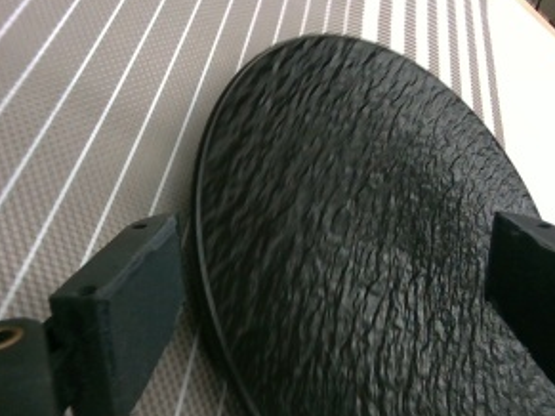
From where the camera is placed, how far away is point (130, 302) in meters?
0.072

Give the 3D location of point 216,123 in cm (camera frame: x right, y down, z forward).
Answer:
(-2.0, -2.9, 14.2)

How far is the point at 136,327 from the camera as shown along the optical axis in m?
0.074

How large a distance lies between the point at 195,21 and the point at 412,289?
0.150 m

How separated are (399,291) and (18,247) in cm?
13.7

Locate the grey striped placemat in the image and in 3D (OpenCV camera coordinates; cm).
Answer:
[42,121], at (-7.2, -2.7, 13.1)

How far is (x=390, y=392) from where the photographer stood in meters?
0.149

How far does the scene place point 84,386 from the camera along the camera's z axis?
67mm

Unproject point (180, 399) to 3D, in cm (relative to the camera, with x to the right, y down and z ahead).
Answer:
(-2.8, 5.6, 12.2)

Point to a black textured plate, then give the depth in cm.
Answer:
[357, 168], 18.7 cm

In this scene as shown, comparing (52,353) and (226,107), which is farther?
(226,107)

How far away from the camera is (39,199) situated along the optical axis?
121 mm

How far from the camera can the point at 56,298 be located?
0.211 feet

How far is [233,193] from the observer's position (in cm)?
13.9

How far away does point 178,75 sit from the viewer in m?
0.165

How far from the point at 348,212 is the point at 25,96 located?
0.121m

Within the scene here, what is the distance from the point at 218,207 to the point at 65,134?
0.053m

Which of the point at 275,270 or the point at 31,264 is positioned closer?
the point at 31,264

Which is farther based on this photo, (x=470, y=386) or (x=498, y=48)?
(x=498, y=48)
